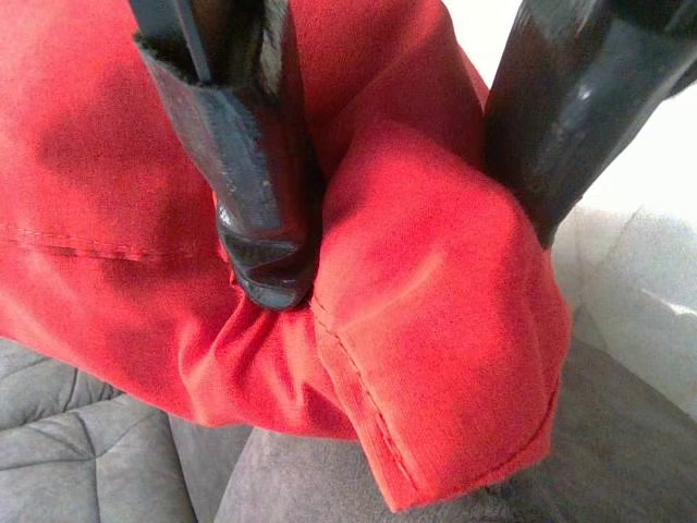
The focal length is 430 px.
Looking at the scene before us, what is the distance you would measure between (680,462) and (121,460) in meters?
0.80

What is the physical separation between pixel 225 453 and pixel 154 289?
54.5 cm

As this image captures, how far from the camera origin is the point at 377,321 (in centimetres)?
6.6

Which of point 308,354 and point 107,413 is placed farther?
point 107,413

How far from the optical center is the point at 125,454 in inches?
29.59

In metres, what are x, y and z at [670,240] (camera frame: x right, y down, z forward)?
(0.435, -0.035, 0.581)

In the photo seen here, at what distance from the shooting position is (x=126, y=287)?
9.8 cm

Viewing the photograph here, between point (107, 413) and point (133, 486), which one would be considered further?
point (107, 413)

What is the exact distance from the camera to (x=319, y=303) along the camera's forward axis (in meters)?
0.08

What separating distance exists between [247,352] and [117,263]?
35 millimetres

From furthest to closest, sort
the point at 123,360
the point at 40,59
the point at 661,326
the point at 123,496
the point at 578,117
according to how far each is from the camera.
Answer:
the point at 123,496, the point at 661,326, the point at 123,360, the point at 40,59, the point at 578,117

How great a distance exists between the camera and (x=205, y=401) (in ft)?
0.36

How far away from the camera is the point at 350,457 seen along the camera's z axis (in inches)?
8.13

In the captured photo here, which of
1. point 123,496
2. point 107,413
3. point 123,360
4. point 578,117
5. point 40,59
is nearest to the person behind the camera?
point 578,117

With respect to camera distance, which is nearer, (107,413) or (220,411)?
(220,411)

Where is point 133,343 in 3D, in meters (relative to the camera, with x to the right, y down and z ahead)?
(-0.054, 0.019, 0.106)

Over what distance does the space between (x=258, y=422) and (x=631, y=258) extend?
2.198 ft

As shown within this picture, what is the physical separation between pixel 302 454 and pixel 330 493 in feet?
0.11

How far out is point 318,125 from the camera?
77 millimetres

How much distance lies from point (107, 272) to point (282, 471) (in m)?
0.18

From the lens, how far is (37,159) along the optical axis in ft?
0.28

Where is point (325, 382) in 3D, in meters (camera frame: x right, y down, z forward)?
(-0.005, 0.024, 0.086)

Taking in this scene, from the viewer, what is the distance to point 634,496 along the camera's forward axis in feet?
0.90
